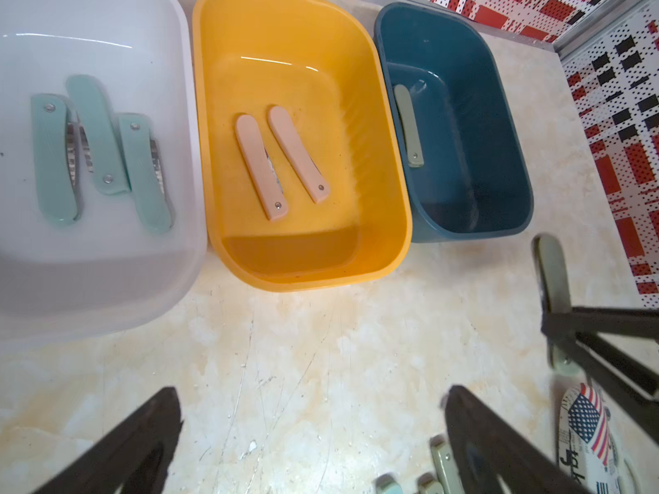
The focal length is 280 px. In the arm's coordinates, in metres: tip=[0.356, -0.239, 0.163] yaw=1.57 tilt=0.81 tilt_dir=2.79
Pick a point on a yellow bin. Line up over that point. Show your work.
Yellow bin: pixel (288, 54)
Spot straight below the gripper: (248, 358)
Gap right in the image ~ 0.023 m
Gap up in the image ~ 0.283 m
Image right, in the arm's axes = (cos(yaw), sin(yaw)) = (cos(1.57), sin(1.57)) = (0.001, 1.000)
Image up, in the arm's axes = (-sin(yaw), cos(yaw)) = (-1.000, 0.001)
Move = gap right * image right + gap up * image up = 0.023 * (0.001, 1.000) + 0.283 * (-1.000, 0.001) = (-0.283, 0.023) m
New position = tip + move = (0.356, -0.239) + (-0.283, 0.023) = (0.073, -0.216) m
Distance to move = sqrt((-0.283)**2 + 0.023**2) = 0.284 m
Lined up to begin with (within 0.02 m)? 0.284 >= 0.02, so no
